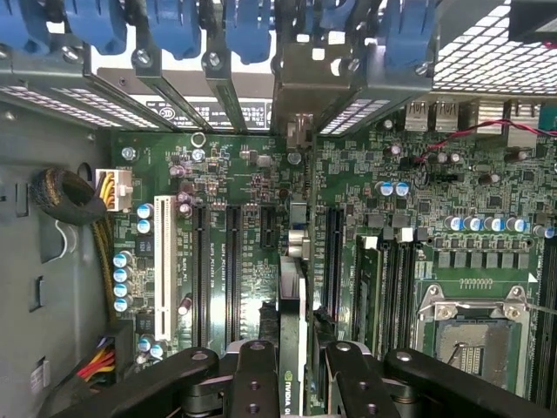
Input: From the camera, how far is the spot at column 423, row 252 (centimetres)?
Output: around 21.7 centimetres
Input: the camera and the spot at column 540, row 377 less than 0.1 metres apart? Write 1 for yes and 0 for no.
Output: 0
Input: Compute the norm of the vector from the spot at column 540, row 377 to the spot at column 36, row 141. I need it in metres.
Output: around 0.323 metres
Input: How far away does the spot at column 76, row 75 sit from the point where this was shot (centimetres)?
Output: around 9.9 centimetres
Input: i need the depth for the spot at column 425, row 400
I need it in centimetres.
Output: around 9.1 centimetres
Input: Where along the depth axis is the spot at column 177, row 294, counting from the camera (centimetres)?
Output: around 21.0 centimetres
